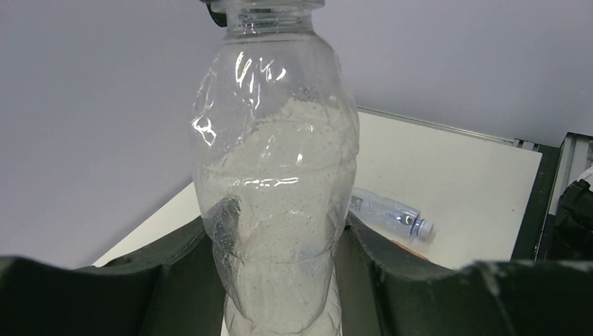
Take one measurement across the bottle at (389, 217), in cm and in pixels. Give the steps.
Real size ≈ 5.4 cm
Edge pixels: (386, 228), (395, 201)
Size in pixels = √((395 - 386)² + (228 - 201)²) = 28 px
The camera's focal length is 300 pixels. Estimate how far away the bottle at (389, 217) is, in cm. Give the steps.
Depth = focal length × real size / size in pixels = 300 × 5.4 / 28 = 57.9 cm
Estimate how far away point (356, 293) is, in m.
0.082
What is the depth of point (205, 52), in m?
0.727
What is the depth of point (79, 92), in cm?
54.6
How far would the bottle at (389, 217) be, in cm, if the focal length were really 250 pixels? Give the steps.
Depth = focal length × real size / size in pixels = 250 × 5.4 / 28 = 48.2 cm
